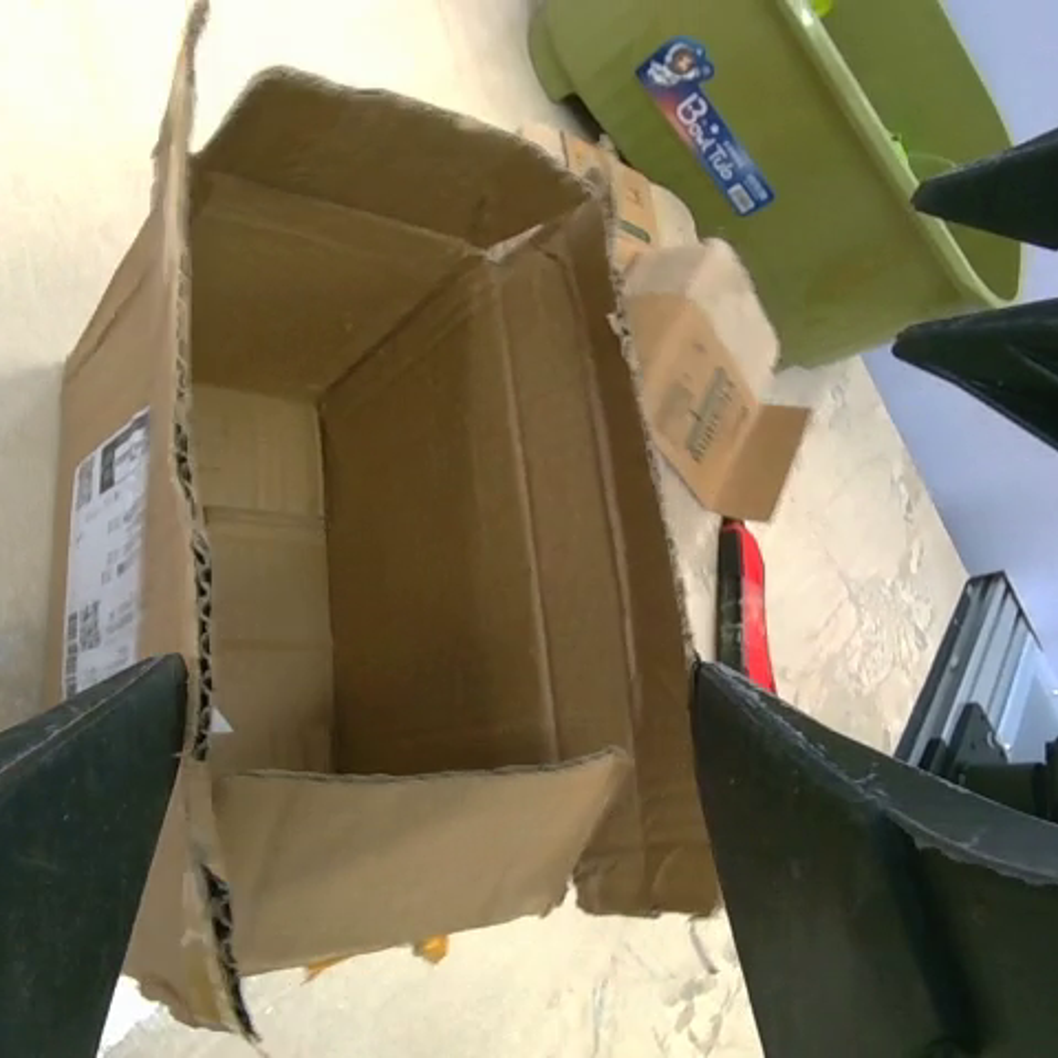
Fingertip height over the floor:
8.2 in
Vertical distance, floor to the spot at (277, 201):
5.0 in
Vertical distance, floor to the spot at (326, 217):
5.0 in
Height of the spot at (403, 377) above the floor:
3.1 in
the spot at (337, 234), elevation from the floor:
4.8 in
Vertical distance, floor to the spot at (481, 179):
6.5 in
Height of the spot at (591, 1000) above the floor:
0.0 in
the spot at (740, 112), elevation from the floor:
4.2 in
